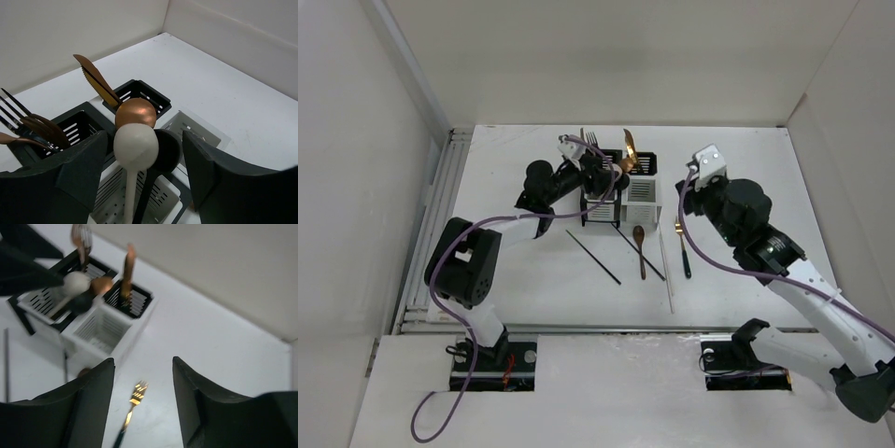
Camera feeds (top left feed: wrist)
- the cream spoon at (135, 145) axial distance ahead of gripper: 6mm
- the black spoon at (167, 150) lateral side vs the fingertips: Right
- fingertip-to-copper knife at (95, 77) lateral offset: Left 70mm
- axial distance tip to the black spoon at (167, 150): 11mm
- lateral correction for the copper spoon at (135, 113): Left
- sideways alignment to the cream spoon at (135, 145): Left 8mm
